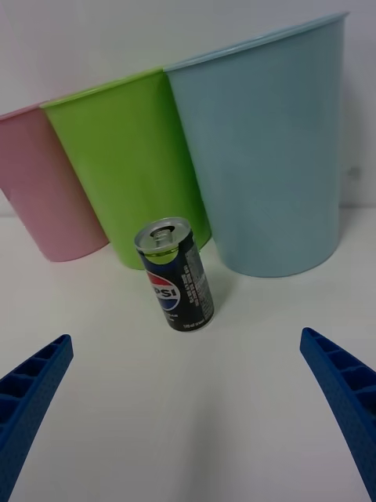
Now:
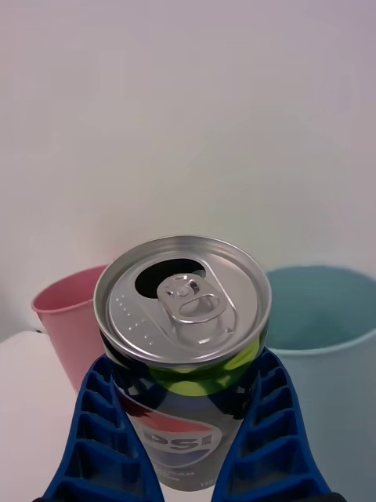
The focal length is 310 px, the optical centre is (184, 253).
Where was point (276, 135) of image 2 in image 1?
out of view
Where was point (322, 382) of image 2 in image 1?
[274, 86]
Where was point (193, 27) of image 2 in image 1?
out of view
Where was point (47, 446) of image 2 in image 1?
[10, 287]
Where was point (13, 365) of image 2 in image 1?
out of view
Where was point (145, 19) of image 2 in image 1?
out of view
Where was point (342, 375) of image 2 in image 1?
[294, 74]
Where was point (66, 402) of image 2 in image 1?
[25, 257]
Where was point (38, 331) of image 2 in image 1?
out of view
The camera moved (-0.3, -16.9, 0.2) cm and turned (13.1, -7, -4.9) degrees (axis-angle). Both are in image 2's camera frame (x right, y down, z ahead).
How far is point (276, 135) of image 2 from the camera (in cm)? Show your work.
Same point in image 1: out of view, so can't triangulate
Estimated depth: about 34.0 cm
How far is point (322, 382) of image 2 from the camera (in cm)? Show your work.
Same point in image 1: (274, 86)
Lens distortion: small
Without the rotation = (274, 86) rotated by (-13.1, 7, 4.9) degrees = (317, 173)
Disparity in y = 173 - 382 = -209 px
Pixels from centre = 173 - 253 = -80 px
Depth = (focal length * move down - pixels from centre * move ahead) / disparity = (310 * (-16.9) - (-80) * 0.2) / (-209) = (-5239 - (-16)) / (-209) = -5223 / (-209) = 25.0 cm
